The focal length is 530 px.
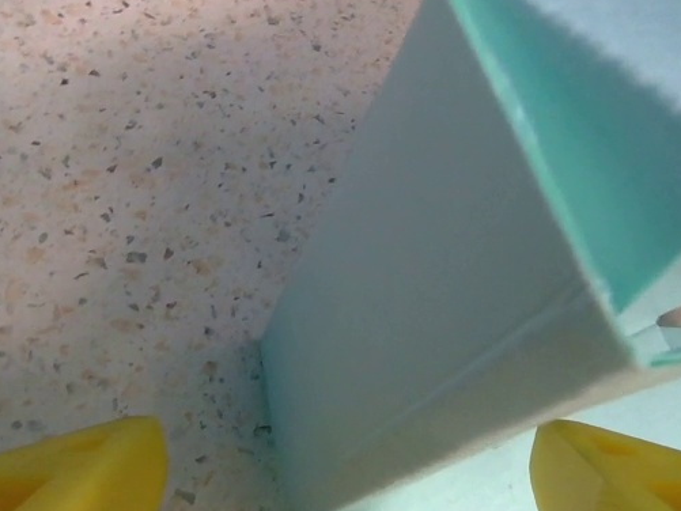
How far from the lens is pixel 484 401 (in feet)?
0.184

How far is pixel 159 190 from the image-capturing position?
13.9cm

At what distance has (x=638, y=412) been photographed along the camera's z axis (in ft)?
0.578

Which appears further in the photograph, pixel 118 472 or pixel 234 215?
pixel 234 215

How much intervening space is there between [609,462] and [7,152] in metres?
0.139

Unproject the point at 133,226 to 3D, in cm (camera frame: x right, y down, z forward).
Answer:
(-5.2, -0.7, 13.2)

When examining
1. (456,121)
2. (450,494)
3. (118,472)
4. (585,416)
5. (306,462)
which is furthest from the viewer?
(585,416)

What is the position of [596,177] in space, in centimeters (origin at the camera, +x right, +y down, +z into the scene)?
(2.1, -0.7, 4.4)

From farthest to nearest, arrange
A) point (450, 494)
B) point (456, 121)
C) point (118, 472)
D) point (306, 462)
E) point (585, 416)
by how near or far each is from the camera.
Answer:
point (585, 416) → point (450, 494) → point (306, 462) → point (118, 472) → point (456, 121)

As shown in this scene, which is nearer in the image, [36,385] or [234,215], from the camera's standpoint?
[36,385]

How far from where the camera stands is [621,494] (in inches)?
2.56

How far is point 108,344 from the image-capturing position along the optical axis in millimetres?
119

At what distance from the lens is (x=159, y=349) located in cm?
12.4

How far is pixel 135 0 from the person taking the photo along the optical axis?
0.160 meters

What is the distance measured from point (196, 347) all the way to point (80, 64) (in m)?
0.084

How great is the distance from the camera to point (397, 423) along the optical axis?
0.073m

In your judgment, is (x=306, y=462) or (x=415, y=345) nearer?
(x=415, y=345)

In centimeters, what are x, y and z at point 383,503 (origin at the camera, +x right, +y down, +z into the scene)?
(1.1, 6.1, 13.0)

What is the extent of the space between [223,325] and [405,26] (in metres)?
0.149

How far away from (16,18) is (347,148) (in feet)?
0.327

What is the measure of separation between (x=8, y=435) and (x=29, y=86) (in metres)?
0.086

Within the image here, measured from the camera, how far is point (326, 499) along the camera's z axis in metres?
0.103
